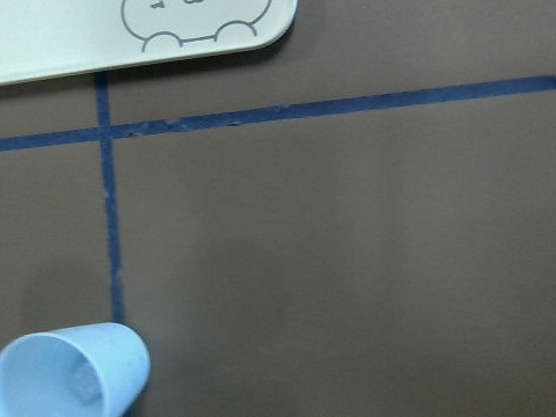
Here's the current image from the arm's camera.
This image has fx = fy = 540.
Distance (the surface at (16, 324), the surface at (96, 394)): 86 mm
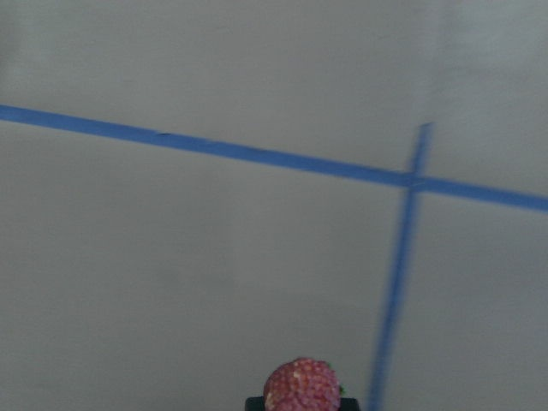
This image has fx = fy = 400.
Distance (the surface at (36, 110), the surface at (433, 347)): 295 mm
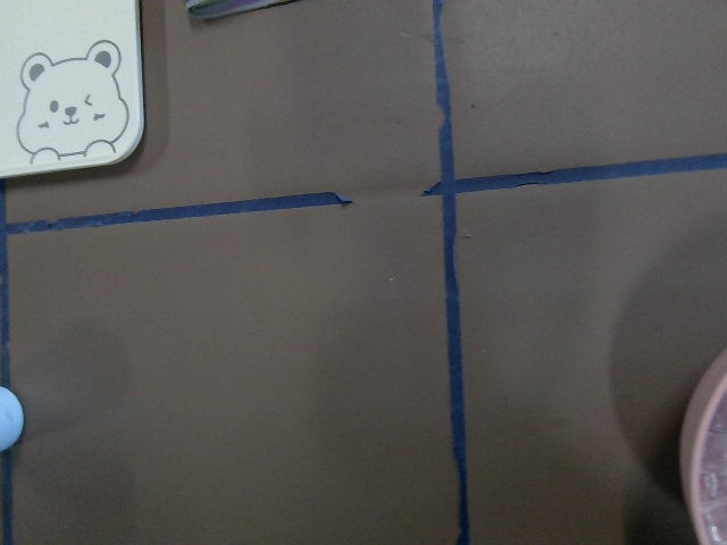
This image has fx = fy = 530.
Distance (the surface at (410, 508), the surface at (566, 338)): 168 mm
